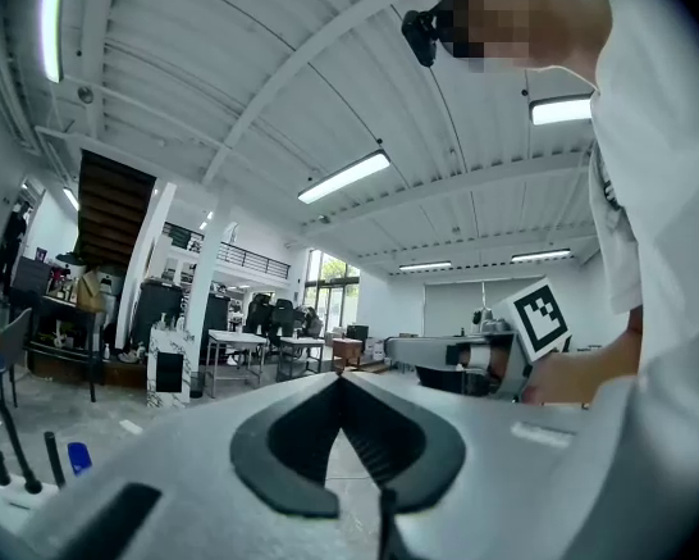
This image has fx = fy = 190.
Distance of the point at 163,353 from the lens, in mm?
Around 1343 millimeters
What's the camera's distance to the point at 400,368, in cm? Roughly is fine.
Around 504 centimeters
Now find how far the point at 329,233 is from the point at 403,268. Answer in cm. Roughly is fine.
Around 190 centimeters
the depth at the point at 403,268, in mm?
Around 4470 millimeters
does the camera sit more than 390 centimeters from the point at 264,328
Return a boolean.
False
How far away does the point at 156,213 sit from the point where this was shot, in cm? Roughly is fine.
Around 190 centimeters
